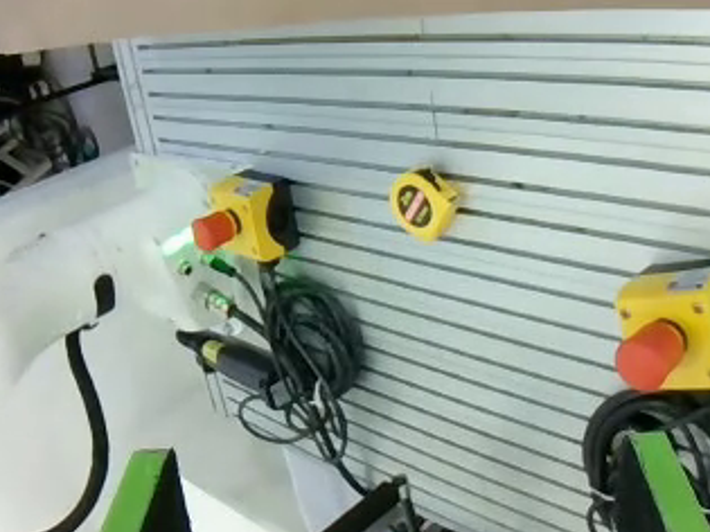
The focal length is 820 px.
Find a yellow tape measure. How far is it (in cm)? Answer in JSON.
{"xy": [424, 199], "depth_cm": 71.1}
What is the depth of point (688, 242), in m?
0.568
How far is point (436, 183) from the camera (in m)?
0.695
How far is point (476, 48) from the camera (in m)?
0.630
